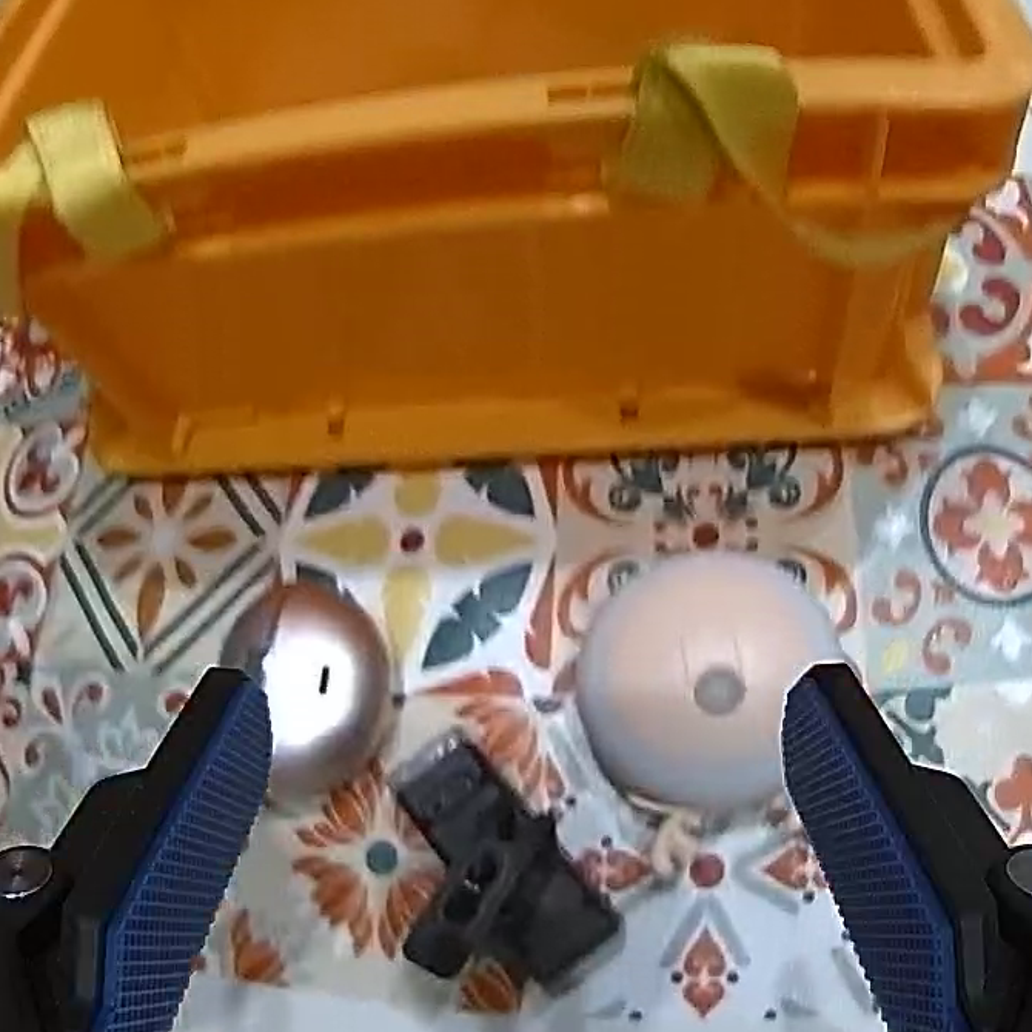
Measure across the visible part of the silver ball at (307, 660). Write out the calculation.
Physical size ≈ 6.0 cm
Endpoints: (283, 583), (347, 783)
Size in pixels = √((347 - 283)² + (783 - 583)²) = 210 px
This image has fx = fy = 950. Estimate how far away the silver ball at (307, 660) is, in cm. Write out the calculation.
Depth = focal length · physical size / size in pixels = 950 · 6.0 / 210 = 27.1 cm
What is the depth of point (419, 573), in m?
0.29
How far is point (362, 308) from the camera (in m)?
0.25
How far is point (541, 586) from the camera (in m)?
0.28
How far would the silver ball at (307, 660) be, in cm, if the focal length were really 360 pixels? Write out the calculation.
Depth = focal length · physical size / size in pixels = 360 · 6.0 / 210 = 10.3 cm
